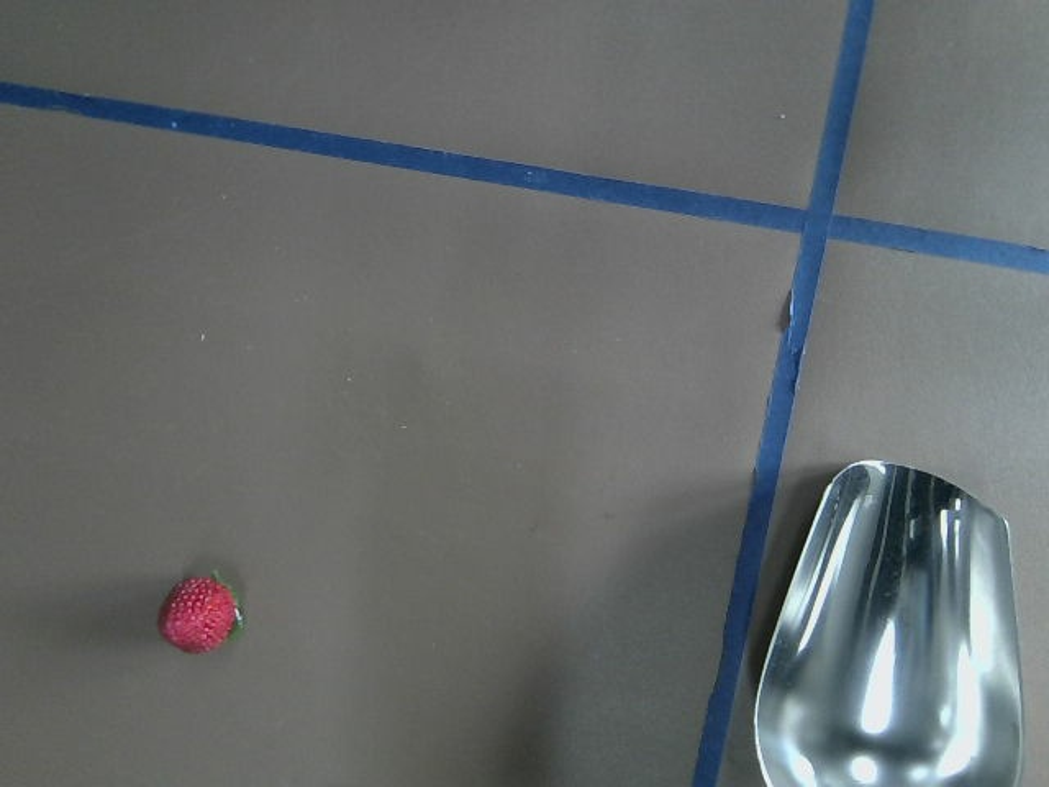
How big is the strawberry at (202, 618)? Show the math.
True size: about 3.1 cm
Endpoints: (173, 589), (224, 640)
Apparent size = sqrt((224 - 173)^2 + (640 - 589)^2) = 72 px
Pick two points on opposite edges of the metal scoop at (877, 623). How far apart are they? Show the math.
True size: about 9.1 cm
Endpoints: (777, 623), (1015, 623)
Apparent size = 1015 - 777 = 238 px
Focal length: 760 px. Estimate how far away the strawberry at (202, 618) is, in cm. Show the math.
Distance = focal length * true size / apparent size = 760 * 3.1 / 72 = 32.7 cm
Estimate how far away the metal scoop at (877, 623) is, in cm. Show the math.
Distance = focal length * true size / apparent size = 760 * 9.1 / 238 = 29.1 cm
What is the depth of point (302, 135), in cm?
33.6
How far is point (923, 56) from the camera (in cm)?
30.8
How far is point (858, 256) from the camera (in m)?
0.313
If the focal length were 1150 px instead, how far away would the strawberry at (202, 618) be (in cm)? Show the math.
Distance = focal length * true size / apparent size = 1150 * 3.1 / 72 = 49.5 cm
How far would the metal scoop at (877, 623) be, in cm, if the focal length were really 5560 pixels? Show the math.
Distance = focal length * true size / apparent size = 5560 * 9.1 / 238 = 212.6 cm
